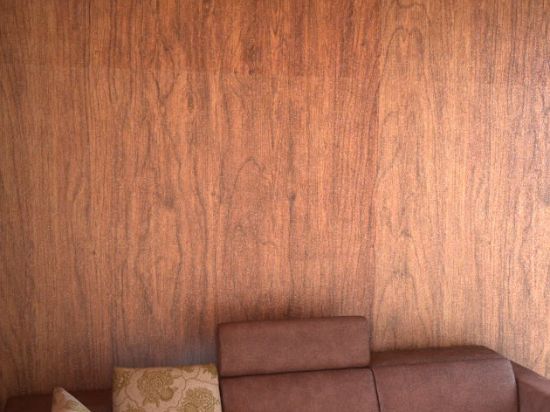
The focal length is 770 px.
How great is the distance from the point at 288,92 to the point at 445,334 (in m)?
1.32

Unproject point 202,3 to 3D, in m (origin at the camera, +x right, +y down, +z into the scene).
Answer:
(-0.29, -0.82, 3.14)

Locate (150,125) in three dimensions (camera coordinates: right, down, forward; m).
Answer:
(-0.50, -0.32, 3.13)

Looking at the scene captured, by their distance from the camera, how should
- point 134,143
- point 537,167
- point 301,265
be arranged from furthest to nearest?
1. point 537,167
2. point 301,265
3. point 134,143

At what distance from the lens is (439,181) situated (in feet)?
11.4

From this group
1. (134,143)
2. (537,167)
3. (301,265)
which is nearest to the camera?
(134,143)

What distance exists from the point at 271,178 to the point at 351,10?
31.3 inches

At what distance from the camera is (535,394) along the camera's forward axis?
3.15 meters

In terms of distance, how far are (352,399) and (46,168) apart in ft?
4.94

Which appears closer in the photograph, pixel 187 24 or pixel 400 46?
pixel 187 24

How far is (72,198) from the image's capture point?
3078mm

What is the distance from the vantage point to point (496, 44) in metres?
3.48

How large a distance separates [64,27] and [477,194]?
1.91 m

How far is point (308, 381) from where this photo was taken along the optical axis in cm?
307

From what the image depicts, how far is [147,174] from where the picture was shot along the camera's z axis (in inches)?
124

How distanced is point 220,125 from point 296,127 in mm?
324

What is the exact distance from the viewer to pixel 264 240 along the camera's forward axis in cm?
328

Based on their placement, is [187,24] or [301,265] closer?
[187,24]

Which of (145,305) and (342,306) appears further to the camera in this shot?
(342,306)

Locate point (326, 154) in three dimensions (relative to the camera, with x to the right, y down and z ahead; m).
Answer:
(0.22, -0.22, 3.32)

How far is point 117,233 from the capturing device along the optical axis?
3.13 m

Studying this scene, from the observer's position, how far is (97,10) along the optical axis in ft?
9.99

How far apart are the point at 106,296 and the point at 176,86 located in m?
0.89
